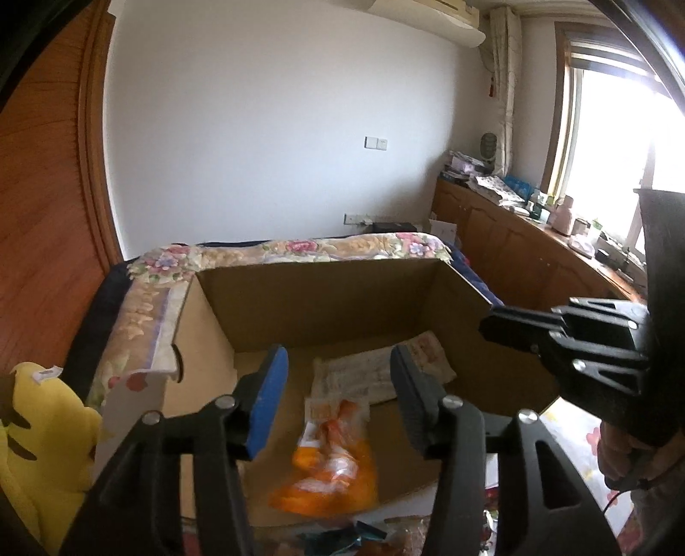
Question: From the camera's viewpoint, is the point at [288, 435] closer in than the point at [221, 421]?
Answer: nope

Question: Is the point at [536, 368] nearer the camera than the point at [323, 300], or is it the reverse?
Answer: the point at [536, 368]

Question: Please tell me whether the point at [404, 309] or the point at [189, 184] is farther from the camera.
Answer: the point at [189, 184]

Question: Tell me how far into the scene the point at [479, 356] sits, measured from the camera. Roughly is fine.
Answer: 10 inches

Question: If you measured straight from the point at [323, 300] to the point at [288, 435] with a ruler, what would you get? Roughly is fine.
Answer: 6 inches

